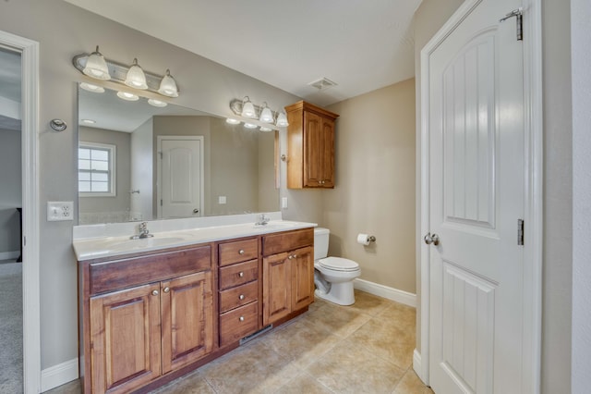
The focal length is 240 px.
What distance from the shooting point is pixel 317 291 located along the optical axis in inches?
111

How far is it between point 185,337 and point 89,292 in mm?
601

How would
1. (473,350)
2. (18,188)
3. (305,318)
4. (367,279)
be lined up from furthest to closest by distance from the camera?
(18,188) → (367,279) → (305,318) → (473,350)

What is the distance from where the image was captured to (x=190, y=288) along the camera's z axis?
1509 millimetres

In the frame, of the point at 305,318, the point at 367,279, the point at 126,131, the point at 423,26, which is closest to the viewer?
the point at 423,26

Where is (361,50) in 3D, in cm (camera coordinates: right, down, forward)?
(57, -127, 207)

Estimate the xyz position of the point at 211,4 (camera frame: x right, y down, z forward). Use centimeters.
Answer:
(-55, -127, 157)

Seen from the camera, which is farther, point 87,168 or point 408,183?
point 408,183

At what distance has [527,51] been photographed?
84cm

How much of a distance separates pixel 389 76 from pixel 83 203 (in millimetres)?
2878

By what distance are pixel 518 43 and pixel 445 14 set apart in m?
0.62

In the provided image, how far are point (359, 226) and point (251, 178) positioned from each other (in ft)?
4.83

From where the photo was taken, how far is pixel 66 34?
59.7 inches

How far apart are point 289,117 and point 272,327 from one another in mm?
2222

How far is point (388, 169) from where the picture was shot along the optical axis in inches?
107

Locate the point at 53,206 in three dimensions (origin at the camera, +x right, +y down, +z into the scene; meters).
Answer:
(-1.50, 0.06, 1.47)

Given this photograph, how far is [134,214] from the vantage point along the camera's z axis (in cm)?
181

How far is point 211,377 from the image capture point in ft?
5.03

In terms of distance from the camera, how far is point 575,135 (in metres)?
0.63

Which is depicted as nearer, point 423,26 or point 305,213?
point 423,26

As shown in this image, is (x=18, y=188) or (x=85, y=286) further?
(x=18, y=188)

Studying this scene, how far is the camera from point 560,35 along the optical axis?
73 cm

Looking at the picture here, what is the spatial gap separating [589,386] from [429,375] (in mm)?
1077
